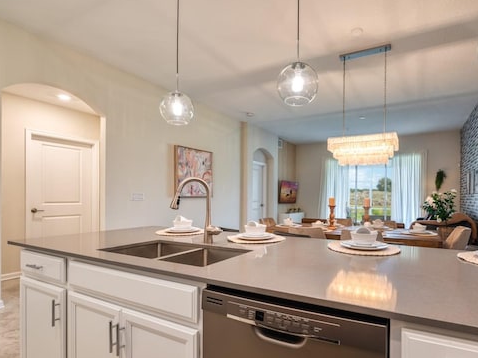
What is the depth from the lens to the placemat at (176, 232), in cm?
194.3
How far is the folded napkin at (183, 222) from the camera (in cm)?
208.4
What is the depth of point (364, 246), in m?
1.455
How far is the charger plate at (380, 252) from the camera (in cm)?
142.4
